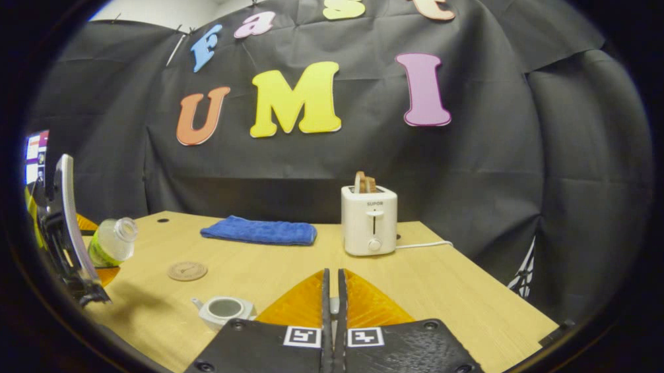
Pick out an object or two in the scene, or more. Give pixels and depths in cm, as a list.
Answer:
- white toaster (369,218): 45.7 cm
- table (441,291): 27.9 cm

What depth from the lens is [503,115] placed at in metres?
0.503

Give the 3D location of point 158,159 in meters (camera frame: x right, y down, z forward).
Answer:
(-0.946, -0.154, 0.838)

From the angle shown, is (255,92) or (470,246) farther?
(255,92)

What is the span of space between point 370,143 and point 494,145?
43.3 centimetres

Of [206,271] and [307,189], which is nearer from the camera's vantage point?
[206,271]

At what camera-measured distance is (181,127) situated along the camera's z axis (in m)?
0.802

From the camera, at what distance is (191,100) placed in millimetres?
795

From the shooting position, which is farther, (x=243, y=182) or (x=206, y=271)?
(x=243, y=182)

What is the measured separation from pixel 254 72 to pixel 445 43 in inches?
31.21

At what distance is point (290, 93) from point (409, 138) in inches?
18.55

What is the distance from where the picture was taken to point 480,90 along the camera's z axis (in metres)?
0.521

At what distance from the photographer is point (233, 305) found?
0.647 feet

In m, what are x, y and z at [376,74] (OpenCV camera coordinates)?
(0.155, -0.448, 0.629)

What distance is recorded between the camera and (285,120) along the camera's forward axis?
721 millimetres

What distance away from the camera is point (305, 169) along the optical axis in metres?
0.717

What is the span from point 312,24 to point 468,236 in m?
1.178

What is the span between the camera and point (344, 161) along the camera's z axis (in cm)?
68.8
